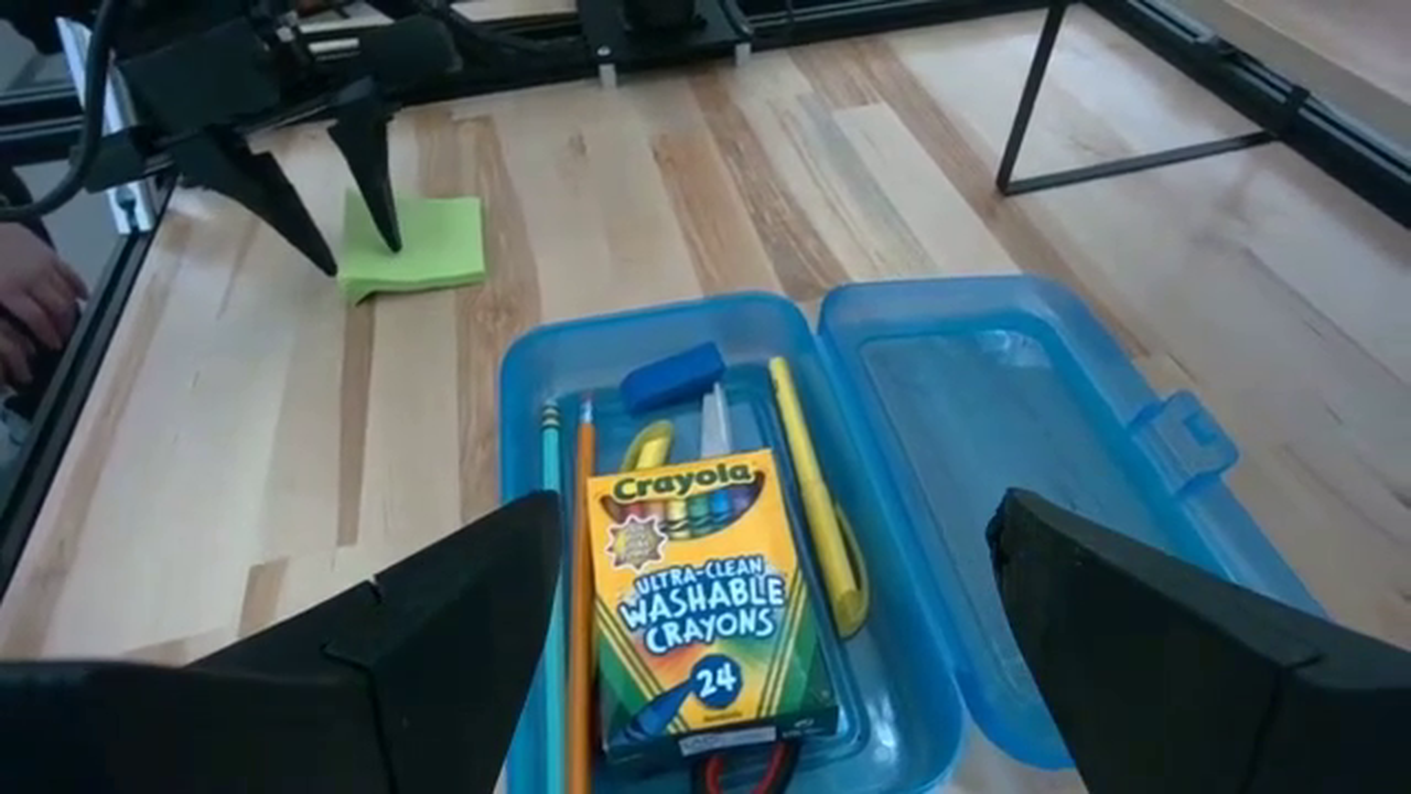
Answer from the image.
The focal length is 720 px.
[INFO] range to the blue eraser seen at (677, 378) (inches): 13.5
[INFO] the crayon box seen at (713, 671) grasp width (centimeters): 7.1
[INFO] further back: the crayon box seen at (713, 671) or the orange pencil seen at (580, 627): orange pencil
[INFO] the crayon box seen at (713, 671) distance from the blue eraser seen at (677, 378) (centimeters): 15.3
